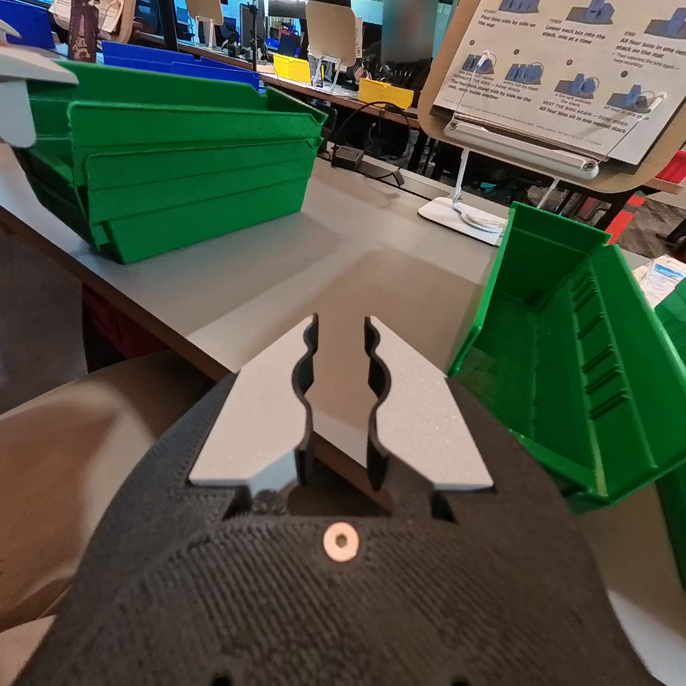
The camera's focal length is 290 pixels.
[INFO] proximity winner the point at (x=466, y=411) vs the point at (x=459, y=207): The point at (x=466, y=411).
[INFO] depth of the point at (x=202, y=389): 37.9 centimetres.
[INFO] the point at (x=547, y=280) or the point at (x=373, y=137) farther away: The point at (x=373, y=137).
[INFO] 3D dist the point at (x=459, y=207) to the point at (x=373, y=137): 156.2 centimetres.
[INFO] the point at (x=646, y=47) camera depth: 34.2 centimetres.
